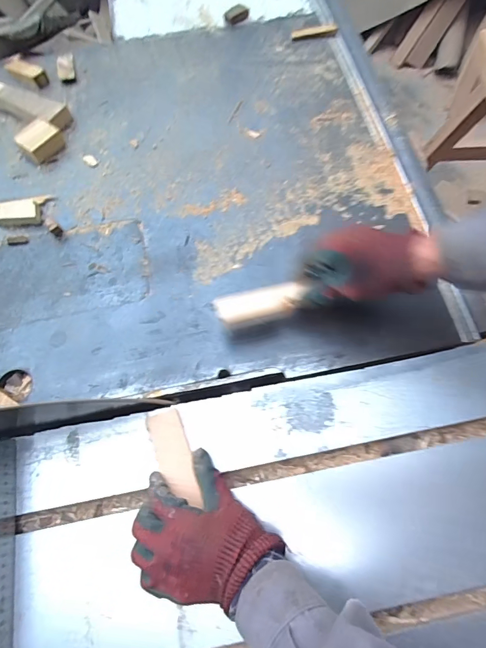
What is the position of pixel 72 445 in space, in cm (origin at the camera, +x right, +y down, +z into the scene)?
(-20.0, 14.4, 46.5)

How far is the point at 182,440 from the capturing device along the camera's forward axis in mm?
460

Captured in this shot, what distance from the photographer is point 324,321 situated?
1.725 feet

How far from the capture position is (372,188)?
59.8 centimetres

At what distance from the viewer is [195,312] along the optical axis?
0.527 m

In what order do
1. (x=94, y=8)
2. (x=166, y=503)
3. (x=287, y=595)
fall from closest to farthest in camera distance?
(x=287, y=595) < (x=166, y=503) < (x=94, y=8)

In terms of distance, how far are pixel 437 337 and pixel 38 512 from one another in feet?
1.727

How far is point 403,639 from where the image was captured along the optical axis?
391mm

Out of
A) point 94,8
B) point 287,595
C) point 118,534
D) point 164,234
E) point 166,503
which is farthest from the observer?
point 94,8

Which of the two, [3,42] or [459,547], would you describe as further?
[3,42]

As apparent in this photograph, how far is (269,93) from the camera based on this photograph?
0.679 metres

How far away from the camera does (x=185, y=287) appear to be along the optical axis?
1.778ft

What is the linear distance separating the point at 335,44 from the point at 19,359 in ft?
2.494

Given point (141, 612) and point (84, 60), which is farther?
point (84, 60)

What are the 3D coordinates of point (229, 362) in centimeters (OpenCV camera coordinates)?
(-1.7, 4.8, 49.9)

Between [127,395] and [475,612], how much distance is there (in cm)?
43.8

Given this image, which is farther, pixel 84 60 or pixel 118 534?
pixel 84 60

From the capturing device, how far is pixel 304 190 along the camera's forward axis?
1.964ft

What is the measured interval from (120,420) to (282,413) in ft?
0.639

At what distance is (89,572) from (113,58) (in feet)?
2.718

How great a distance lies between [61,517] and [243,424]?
23.1 cm

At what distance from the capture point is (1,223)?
587mm

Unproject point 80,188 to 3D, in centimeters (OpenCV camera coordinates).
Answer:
(-25.3, -21.1, 61.5)
